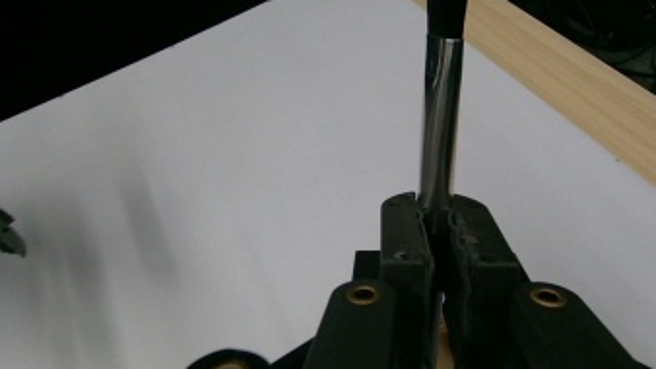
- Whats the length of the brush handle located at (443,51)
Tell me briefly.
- From one end to the other, the brush handle located at (443,51) is roughly 4.0 cm.
